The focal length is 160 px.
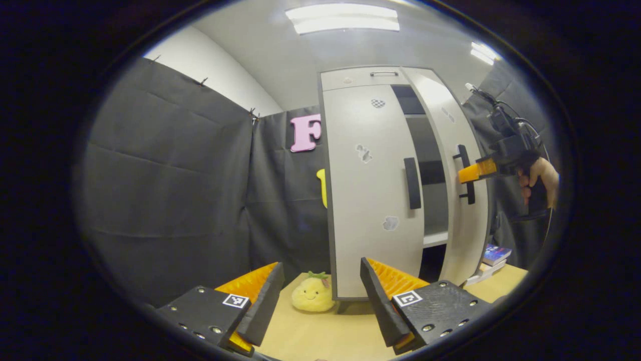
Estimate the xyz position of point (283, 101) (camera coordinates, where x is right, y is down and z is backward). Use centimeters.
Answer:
(-48.4, -122.4, -181.2)

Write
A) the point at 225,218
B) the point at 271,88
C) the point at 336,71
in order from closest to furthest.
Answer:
the point at 336,71
the point at 225,218
the point at 271,88

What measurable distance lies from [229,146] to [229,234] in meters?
0.526

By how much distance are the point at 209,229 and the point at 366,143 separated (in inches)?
28.51

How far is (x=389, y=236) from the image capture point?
0.315m

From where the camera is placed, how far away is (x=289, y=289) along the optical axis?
637 millimetres

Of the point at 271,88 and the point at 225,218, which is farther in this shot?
the point at 271,88

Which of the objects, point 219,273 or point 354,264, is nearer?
point 354,264

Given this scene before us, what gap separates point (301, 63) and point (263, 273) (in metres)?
1.785

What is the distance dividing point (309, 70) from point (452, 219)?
1.797 metres

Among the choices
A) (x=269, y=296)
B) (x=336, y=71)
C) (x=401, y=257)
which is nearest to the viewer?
(x=269, y=296)

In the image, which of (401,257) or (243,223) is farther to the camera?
(243,223)

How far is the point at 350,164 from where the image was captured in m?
0.366

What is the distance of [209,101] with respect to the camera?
56.0cm

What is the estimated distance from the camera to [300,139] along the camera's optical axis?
35.24 inches

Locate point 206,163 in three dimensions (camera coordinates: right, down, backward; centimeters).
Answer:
(-51.8, -10.6, -59.0)

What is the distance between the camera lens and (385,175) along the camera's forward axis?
337mm

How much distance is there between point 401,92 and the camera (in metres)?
0.352

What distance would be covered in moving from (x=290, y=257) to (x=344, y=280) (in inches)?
24.33

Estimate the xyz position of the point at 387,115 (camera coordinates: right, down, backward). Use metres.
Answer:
(0.172, -0.199, -0.349)

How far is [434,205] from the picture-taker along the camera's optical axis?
0.599 meters

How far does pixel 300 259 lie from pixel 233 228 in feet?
1.437

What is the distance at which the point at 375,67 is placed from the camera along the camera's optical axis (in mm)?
379
